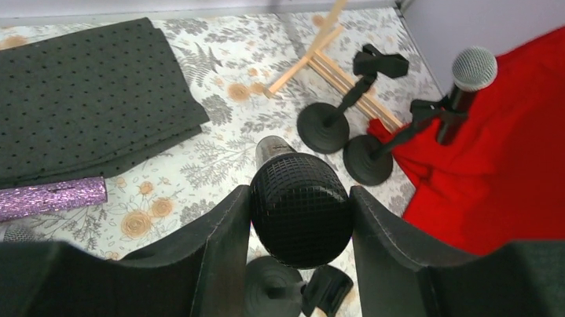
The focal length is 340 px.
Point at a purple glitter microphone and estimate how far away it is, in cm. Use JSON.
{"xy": [2, 205], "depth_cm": 41.2}
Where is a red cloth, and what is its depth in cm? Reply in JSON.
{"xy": [533, 177], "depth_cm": 60.8}
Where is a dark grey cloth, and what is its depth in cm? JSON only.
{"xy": [86, 106], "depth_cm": 51.6}
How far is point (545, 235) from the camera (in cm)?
58.3
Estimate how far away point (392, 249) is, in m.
0.08
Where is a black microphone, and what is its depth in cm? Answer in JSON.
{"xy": [475, 63], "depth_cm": 39.6}
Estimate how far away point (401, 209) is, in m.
0.68
